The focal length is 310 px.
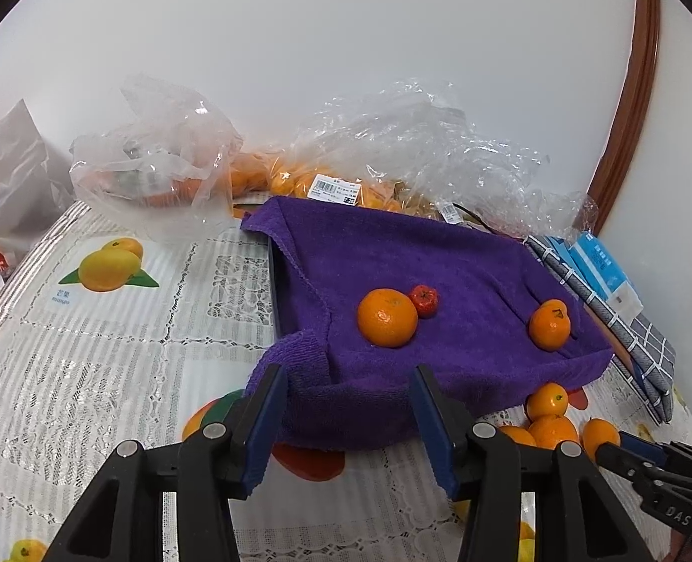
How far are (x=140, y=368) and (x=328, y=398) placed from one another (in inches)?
4.37

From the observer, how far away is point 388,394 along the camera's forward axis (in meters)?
0.132

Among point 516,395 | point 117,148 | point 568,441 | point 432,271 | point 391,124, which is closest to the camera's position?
point 568,441

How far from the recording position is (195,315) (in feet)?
0.600

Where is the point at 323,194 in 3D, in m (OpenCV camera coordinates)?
(-0.027, -0.102, 0.354)

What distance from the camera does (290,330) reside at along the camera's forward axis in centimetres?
18.4

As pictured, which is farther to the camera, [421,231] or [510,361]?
[421,231]

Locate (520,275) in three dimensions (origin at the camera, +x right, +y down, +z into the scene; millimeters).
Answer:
(216, -8, 338)

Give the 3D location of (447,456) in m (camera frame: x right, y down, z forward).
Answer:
(0.027, 0.047, 0.069)

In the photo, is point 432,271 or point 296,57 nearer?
point 432,271

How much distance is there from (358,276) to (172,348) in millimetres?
158

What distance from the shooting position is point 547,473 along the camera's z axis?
0.058 metres

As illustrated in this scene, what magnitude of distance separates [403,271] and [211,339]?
183mm

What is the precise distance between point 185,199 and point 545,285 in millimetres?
413

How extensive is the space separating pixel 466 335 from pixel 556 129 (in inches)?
21.16

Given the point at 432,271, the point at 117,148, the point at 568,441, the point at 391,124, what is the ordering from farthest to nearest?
the point at 391,124 → the point at 432,271 → the point at 117,148 → the point at 568,441

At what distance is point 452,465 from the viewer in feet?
0.219

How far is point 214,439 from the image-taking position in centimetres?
7.0

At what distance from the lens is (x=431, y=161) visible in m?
0.414

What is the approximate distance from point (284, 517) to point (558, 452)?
0.113 m

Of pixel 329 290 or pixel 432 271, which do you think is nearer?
pixel 329 290

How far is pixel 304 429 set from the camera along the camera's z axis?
124mm

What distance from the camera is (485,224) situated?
0.403 meters
